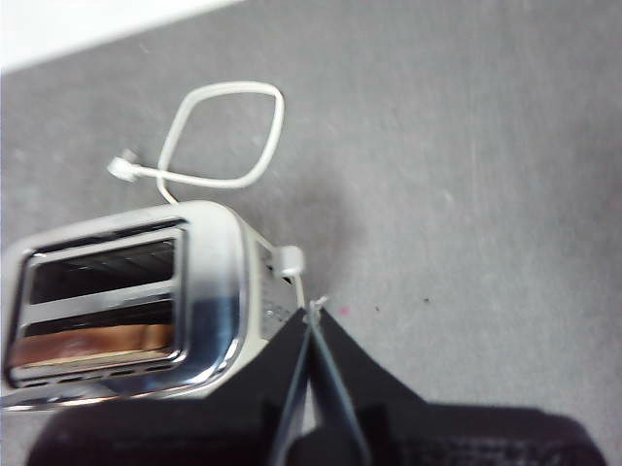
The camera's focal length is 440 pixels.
the bread at (92, 346) depth estimate (millimeters): 344
the surface at (423, 254) or the surface at (14, 259) farther away: surface at (423, 254)
camera depth of the surface at (36, 351) (millimeters): 350
the surface at (251, 153) depth value (millimeters): 590
